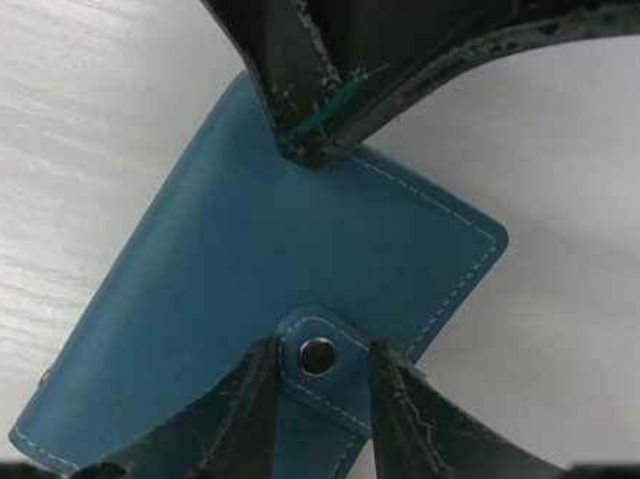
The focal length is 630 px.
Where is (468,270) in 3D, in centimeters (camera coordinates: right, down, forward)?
(3.6, 0.8, 15.1)

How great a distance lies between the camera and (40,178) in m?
0.15

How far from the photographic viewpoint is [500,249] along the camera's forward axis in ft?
0.50

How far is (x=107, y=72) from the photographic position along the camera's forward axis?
154 millimetres

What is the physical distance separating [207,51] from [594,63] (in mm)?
108

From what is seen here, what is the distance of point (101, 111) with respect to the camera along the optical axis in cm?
15.4

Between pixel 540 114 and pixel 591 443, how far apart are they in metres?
0.10

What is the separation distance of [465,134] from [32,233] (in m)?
0.11

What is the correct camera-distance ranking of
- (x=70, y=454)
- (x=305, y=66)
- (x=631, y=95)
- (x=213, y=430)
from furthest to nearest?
1. (x=631, y=95)
2. (x=70, y=454)
3. (x=305, y=66)
4. (x=213, y=430)

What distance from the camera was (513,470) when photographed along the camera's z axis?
2.81 inches

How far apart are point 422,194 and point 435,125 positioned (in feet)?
0.10

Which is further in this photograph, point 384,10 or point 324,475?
point 324,475

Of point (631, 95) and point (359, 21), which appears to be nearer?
point (359, 21)

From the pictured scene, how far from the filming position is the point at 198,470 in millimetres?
72

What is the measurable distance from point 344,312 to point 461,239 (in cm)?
3.3

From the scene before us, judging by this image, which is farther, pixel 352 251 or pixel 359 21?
pixel 352 251

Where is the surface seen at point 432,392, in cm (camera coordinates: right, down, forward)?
(1.9, 2.6, 10.5)

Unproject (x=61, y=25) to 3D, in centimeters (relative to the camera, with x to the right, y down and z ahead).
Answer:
(-6.0, -5.0, 15.1)

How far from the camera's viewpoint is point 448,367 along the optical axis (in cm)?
17.7

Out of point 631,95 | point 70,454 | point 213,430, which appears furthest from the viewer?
point 631,95

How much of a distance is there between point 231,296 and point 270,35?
60mm

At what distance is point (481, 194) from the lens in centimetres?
17.6

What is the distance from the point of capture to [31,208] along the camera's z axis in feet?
0.50
